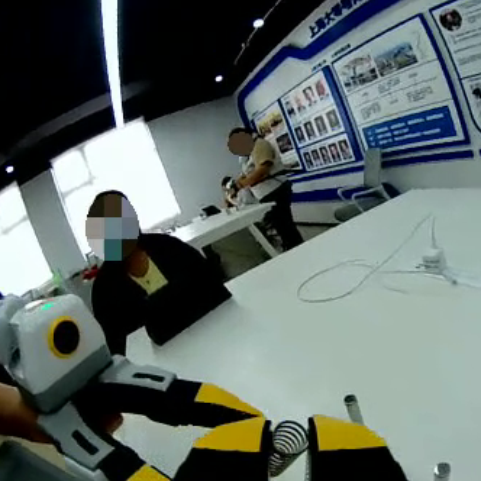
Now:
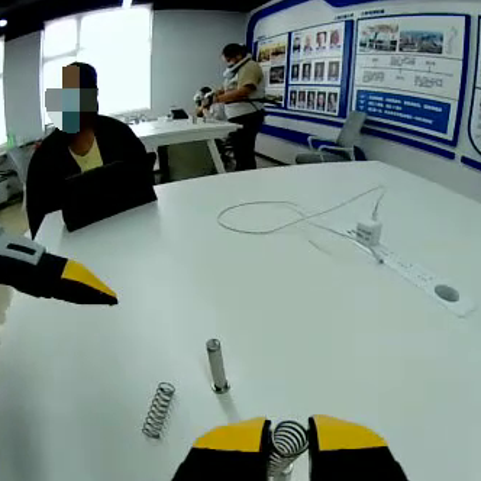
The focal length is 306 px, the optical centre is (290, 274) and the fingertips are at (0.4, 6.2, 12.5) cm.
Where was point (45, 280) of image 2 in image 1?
[179, 406]
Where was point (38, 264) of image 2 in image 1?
[167, 390]
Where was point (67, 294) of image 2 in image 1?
[203, 419]
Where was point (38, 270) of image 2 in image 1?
[169, 396]
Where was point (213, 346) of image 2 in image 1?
[350, 401]
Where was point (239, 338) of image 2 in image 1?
[368, 391]
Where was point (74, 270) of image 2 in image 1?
[208, 392]
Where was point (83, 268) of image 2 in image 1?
[217, 389]
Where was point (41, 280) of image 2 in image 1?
[174, 407]
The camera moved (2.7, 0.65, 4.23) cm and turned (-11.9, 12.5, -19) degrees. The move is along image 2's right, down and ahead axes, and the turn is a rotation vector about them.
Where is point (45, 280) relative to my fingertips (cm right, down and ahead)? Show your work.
In image 1: (179, 406)
Lens distortion: too large to triangulate
Depth by eye: about 16.5 cm
Right of the camera: about -17.4 cm
Down from the camera: about 0.4 cm
Offset = (right, down, depth) - fingertips = (-17.4, 0.4, 16.5) - (0.4, 6.2, 12.5) = (-17.8, -5.8, 4.0) cm
Between the fingers? no
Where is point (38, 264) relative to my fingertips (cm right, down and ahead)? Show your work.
In image 1: (167, 390)
Lens distortion: too large to triangulate
Depth by eye: about 16.2 cm
Right of the camera: about -17.9 cm
Down from the camera: about -0.7 cm
Offset = (right, down, depth) - fingertips = (-17.9, -0.7, 16.2) - (0.4, 6.2, 12.5) = (-18.3, -6.9, 3.7) cm
Between the fingers? no
